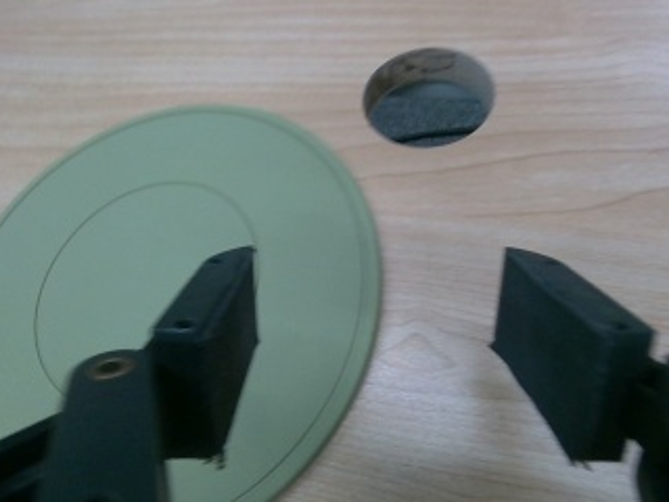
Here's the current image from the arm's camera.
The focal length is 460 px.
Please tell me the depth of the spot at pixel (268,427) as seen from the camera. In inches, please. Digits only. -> 5.3
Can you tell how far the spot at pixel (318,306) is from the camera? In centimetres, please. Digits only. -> 14.6
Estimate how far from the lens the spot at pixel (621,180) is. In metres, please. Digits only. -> 0.145
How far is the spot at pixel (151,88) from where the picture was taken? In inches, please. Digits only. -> 8.1
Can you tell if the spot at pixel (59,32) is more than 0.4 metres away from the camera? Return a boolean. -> false
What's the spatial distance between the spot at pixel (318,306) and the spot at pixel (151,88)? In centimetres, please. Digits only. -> 13.5
